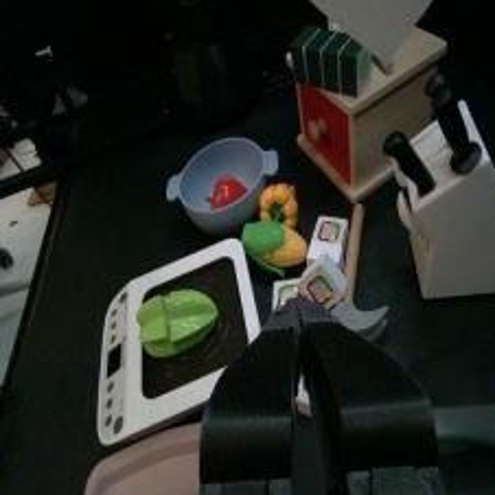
Would you mind estimating how wide the white scale at pixel (139, 393) is?
That'd be about 184 mm.

